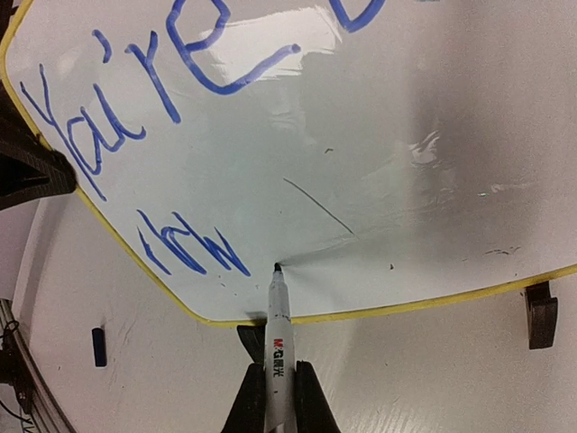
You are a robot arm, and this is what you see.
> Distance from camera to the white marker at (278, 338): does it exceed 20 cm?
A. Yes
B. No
B. No
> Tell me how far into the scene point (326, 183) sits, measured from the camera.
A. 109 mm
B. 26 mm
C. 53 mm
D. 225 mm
A. 109 mm
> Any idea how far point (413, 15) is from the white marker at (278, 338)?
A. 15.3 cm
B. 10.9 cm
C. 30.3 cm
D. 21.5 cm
B. 10.9 cm
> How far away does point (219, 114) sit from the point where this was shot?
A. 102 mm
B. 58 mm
A. 102 mm
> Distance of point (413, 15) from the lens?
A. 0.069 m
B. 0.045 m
A. 0.069 m
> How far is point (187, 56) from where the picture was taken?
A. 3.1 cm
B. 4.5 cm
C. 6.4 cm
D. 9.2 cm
D. 9.2 cm
